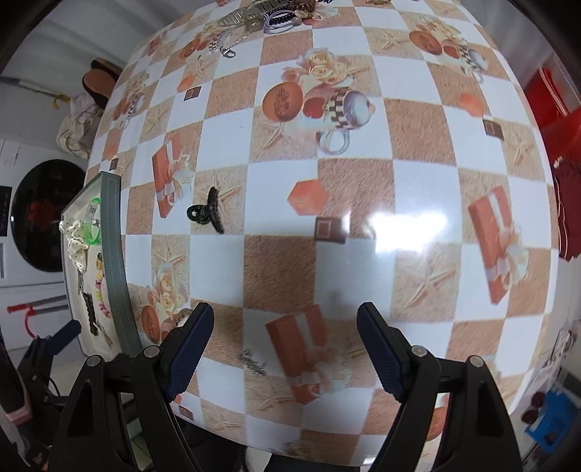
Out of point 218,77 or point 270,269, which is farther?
point 218,77

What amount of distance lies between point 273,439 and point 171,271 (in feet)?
0.742

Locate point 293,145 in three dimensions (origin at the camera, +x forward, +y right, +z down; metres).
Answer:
(0.182, 0.008, -0.090)

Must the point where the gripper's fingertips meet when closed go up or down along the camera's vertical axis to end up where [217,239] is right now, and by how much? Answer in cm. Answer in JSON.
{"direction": "up", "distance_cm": 4.4}

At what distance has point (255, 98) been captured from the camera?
194 millimetres

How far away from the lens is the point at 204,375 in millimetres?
212

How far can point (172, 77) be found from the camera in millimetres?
236

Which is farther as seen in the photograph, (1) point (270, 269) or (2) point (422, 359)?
(1) point (270, 269)

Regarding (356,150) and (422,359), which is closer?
(422,359)

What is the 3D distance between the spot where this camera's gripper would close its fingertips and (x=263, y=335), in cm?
7.7

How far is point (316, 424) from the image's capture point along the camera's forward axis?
0.572ft

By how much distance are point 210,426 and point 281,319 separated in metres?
0.199

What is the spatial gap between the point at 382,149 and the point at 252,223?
13.0 centimetres

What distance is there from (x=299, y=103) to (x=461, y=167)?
16.0 cm

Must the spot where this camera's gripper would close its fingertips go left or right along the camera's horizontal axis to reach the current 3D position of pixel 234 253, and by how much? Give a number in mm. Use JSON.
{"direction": "left", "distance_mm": 46}

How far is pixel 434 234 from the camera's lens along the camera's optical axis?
14.8cm

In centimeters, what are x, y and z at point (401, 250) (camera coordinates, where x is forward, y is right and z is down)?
(15.7, 9.1, 0.2)

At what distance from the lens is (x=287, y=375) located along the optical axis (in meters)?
0.184

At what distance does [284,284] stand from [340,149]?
0.123 metres

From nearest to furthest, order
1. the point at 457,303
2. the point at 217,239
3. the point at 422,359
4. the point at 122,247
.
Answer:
the point at 422,359 → the point at 457,303 → the point at 217,239 → the point at 122,247

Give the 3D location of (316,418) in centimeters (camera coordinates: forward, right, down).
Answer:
(17.5, 3.2, 17.0)

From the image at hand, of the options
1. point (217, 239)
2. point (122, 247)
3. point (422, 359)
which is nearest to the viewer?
point (422, 359)

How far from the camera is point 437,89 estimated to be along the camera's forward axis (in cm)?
13.8

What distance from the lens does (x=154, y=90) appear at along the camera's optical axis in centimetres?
24.7

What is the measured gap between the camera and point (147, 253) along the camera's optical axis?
23.5 centimetres

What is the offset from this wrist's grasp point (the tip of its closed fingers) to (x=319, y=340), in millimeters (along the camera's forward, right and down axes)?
(47, 28, 42)

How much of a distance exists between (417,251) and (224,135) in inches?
8.24
